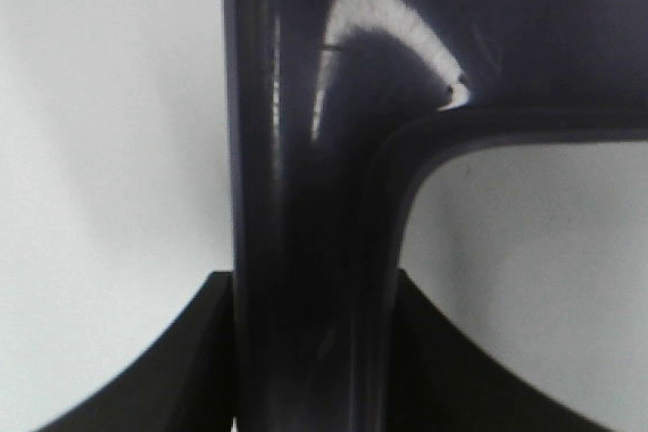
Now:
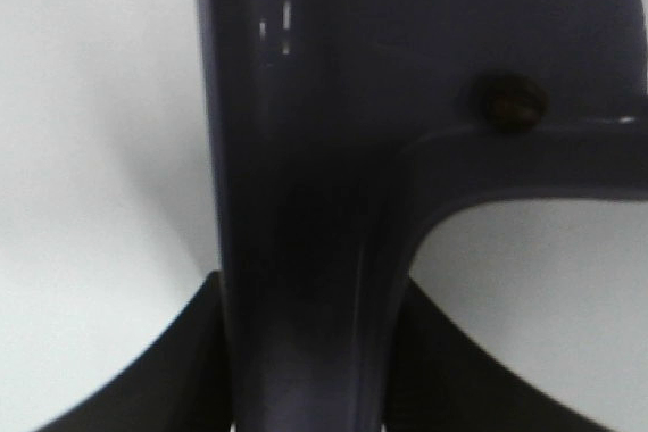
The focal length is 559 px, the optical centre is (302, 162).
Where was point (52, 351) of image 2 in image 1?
hidden
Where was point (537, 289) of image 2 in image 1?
[559, 290]
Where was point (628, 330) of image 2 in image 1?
[642, 326]
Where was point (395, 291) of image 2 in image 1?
on the gripper
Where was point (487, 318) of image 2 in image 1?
[520, 319]
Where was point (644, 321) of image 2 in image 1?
out of view
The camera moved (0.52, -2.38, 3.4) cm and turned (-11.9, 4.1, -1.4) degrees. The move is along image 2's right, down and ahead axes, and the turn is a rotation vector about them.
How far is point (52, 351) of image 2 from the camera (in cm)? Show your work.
Same point in image 1: hidden, so can't triangulate
Estimated depth ≈ 13.8 cm
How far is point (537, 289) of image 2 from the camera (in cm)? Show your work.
Same point in image 1: (559, 290)
Lens distortion: small
Corrected for the turn = (559, 290) rotated by (11.9, -4.1, 1.4) degrees = (504, 175)
Shift in y = 175 - 289 = -114 px
Pixels from centre = 175 - 162 = 13 px
Depth = (focal length * move down - pixels from centre * move ahead) / shift = (559 * (-2.38) - 13 * 3.4) / (-114) = (-1330.42 - 44.2) / (-114) = -1374.62 / (-114) = 12.1 cm
